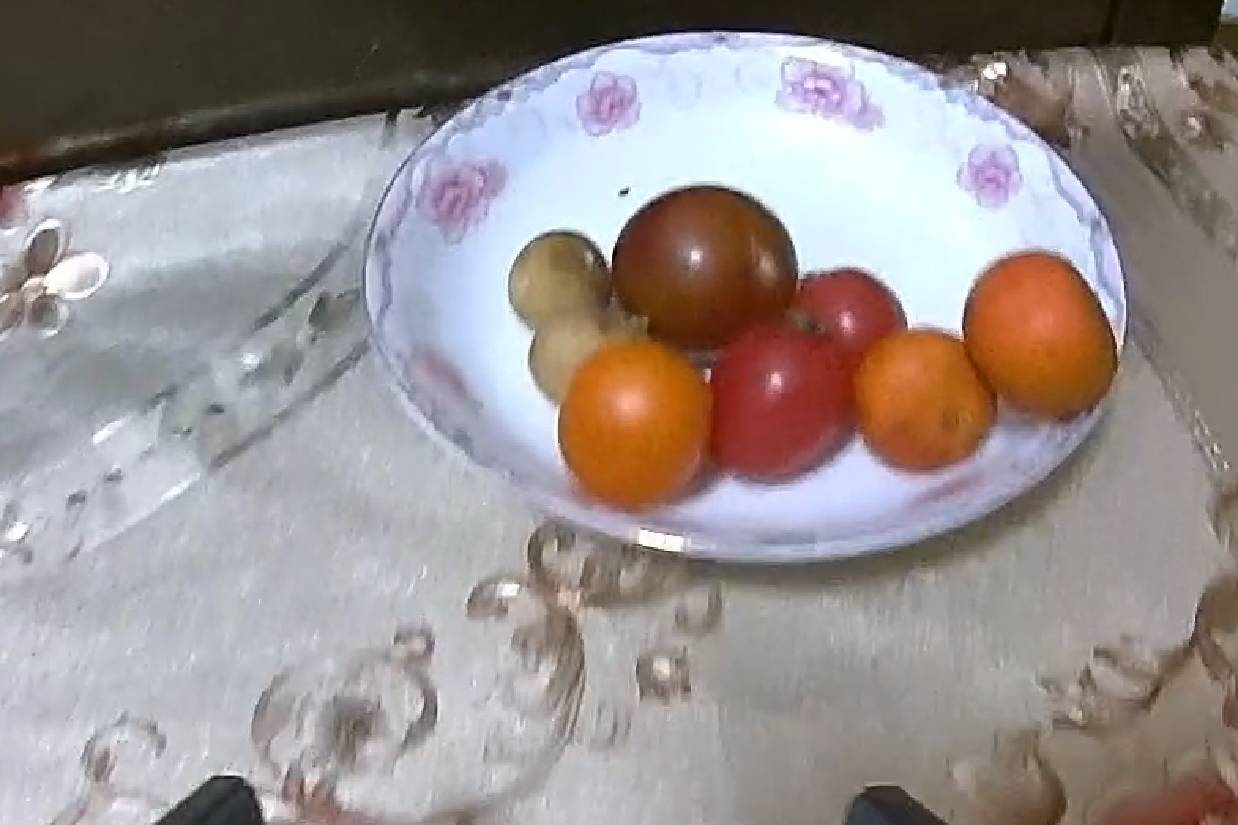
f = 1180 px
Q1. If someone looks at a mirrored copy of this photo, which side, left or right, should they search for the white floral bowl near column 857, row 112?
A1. left

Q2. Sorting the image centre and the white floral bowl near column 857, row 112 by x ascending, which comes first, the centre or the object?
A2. the centre

